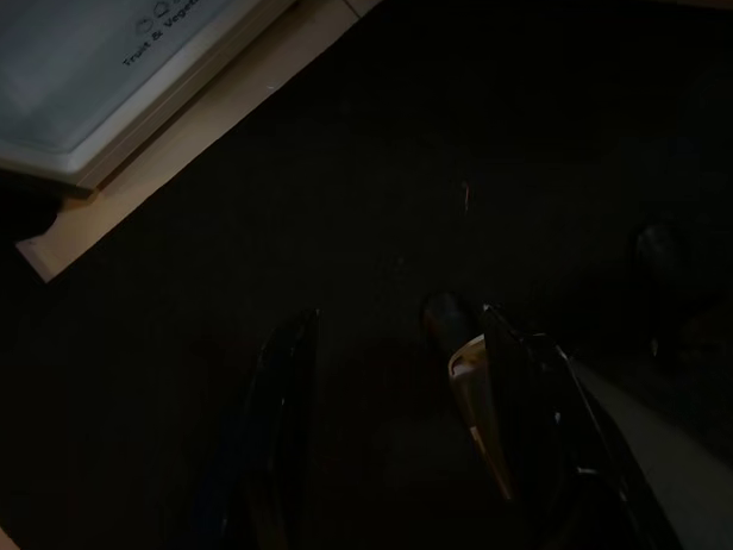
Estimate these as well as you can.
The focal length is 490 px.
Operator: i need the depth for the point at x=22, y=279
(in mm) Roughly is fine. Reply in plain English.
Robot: I'd estimate 627 millimeters.
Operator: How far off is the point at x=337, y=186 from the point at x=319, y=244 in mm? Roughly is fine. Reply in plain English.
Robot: Roughly 76 millimeters.
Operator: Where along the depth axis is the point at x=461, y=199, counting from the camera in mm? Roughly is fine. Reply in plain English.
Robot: About 600 millimeters from the camera.
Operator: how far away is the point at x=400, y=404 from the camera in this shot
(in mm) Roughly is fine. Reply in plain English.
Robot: Estimated at 607 millimeters.
